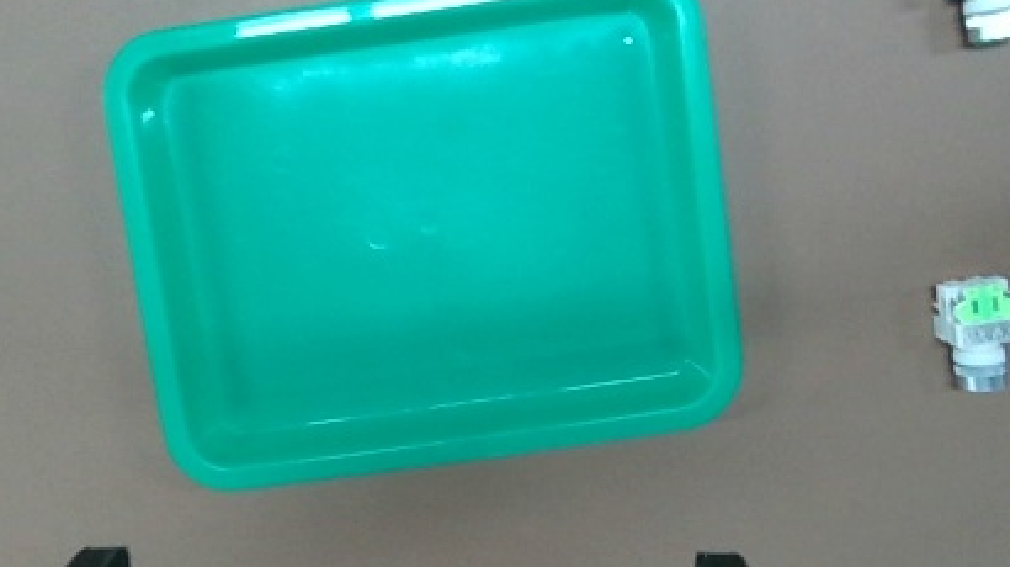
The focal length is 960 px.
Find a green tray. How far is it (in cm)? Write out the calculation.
Position in the image: (427, 215)
Edges: (136, 269), (719, 187)
Apparent size = √((719 - 136)² + (269 - 187)²) = 589 px
Physical size ≈ 32.9 cm
Depth = focal length · physical size / apparent size = 960 · 32.9 / 589 = 53.6 cm
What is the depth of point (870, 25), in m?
0.550
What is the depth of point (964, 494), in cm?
58.5
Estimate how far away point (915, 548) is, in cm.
58.9
